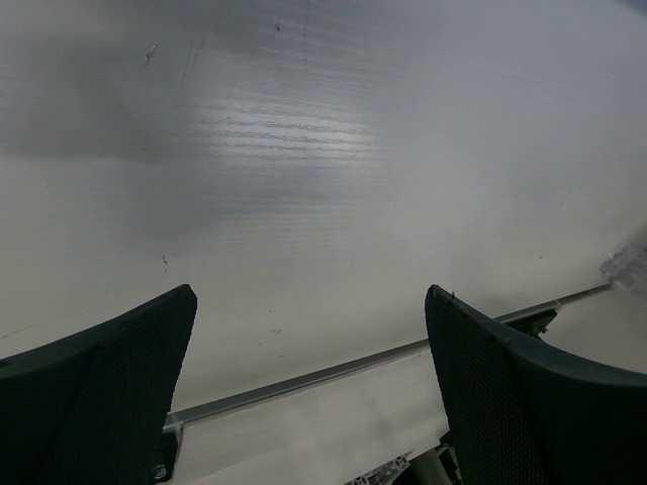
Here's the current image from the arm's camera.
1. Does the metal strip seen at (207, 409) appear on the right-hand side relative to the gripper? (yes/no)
No.
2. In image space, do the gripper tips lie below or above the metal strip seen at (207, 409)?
Above.
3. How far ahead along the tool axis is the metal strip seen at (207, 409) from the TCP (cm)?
About 2 cm.
